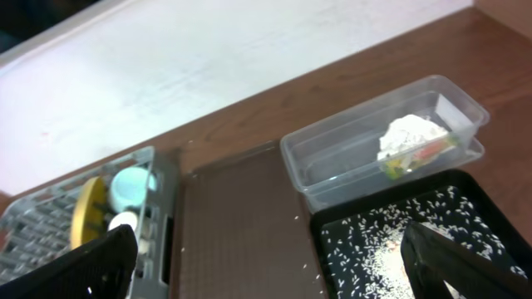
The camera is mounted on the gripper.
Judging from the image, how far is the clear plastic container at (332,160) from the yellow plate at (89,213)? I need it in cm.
51.1

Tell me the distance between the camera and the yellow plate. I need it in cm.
54.5

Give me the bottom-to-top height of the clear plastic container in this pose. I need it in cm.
10.0

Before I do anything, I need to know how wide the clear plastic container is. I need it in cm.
15.9

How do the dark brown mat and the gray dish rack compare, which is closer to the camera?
dark brown mat

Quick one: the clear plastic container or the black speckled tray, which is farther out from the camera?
clear plastic container

